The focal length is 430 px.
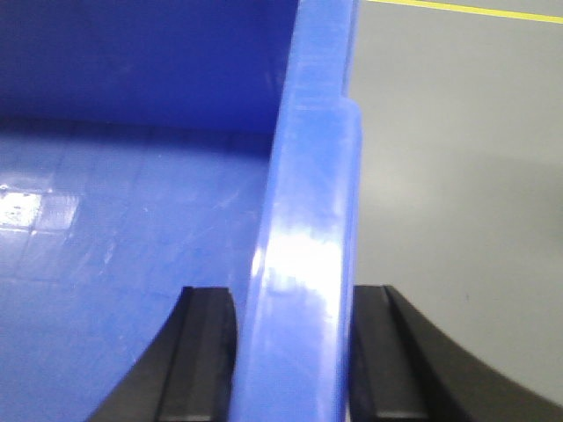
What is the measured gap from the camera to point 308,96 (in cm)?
11.7

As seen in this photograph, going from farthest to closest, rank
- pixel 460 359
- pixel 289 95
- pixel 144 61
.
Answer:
1. pixel 144 61
2. pixel 289 95
3. pixel 460 359

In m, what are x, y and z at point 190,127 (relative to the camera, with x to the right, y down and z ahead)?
(-0.064, -0.049, 0.311)

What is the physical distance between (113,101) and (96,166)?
0.051 m

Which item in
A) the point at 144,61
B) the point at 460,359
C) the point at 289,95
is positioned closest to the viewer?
the point at 460,359

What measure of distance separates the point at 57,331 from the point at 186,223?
0.319 ft

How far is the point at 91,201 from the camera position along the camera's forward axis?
300 millimetres

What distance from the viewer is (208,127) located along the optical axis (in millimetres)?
309

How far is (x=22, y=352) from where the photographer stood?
10.15 inches

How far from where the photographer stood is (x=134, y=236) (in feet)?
0.927

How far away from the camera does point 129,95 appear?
0.929ft

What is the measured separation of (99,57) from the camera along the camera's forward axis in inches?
10.13

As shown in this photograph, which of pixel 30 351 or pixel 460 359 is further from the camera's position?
pixel 30 351

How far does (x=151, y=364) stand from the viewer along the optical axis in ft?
0.269

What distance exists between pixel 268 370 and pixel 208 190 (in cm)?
21.7

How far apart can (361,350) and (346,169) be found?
4.4 centimetres

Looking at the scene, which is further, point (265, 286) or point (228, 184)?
point (228, 184)

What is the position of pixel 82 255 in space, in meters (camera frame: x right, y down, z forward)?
(-0.127, 0.038, 0.282)

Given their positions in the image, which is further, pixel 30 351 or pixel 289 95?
pixel 30 351

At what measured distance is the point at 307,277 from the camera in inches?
3.75

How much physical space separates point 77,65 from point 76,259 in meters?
0.121

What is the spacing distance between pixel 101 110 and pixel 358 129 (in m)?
0.240

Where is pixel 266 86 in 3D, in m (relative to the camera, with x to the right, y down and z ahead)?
(-0.009, -0.066, 0.261)
